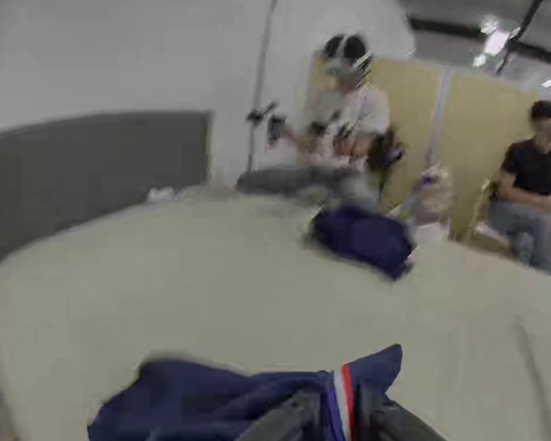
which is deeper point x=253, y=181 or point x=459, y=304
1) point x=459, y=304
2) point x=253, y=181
2
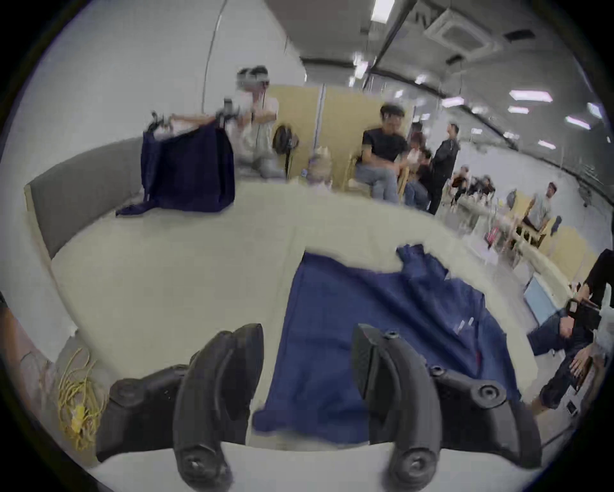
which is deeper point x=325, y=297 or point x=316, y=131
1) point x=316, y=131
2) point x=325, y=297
1
